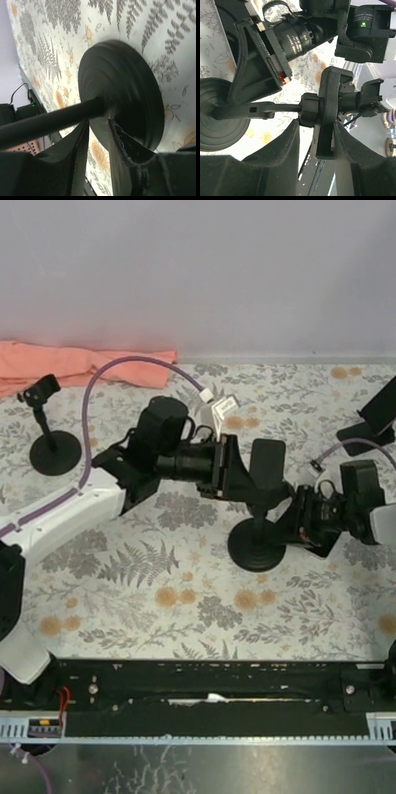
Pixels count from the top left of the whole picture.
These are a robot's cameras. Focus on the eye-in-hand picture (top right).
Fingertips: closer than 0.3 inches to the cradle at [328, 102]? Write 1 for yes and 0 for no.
0
